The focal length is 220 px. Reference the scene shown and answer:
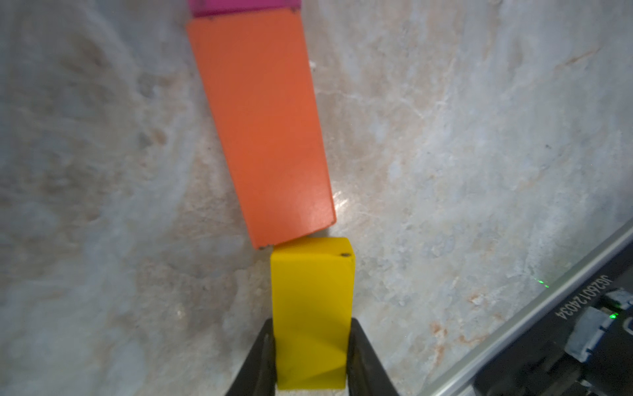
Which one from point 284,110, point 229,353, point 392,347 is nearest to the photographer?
point 284,110

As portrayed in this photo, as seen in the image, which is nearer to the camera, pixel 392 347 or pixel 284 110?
pixel 284 110

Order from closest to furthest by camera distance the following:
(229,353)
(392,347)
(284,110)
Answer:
(284,110) < (229,353) < (392,347)

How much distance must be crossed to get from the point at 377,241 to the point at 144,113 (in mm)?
100

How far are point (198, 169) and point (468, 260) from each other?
0.143 m

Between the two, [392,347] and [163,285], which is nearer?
[163,285]

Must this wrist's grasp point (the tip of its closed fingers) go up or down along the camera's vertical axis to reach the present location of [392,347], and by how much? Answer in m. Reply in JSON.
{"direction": "down", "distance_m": 0.026}

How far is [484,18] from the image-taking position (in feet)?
0.309

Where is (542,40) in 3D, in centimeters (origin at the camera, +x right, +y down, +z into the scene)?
(11.0, -7.2, 10.5)

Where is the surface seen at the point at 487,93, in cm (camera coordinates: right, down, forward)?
(8.2, -4.7, 10.3)

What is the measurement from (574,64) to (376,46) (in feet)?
0.380

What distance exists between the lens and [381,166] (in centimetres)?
9.6

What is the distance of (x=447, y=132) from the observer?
10.2cm

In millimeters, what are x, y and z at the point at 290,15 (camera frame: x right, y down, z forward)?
(-6, -48, 61)

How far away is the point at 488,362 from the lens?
0.151 meters

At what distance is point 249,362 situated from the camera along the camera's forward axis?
0.068 meters

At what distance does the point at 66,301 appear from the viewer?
0.073 meters

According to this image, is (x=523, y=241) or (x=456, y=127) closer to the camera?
(x=456, y=127)

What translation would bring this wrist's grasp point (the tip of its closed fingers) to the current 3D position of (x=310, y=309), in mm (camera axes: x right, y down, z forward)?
(-1, -14, -16)

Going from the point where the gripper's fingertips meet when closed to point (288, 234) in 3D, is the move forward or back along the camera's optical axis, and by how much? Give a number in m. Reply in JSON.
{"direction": "back", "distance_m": 0.021}

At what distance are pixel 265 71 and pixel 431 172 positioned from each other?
84mm

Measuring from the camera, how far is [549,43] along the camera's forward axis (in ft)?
0.350

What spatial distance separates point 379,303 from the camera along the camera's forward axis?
0.373 feet

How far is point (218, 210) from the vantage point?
0.080 meters

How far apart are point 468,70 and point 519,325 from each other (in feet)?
0.522

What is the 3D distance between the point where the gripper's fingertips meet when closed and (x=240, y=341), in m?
0.032
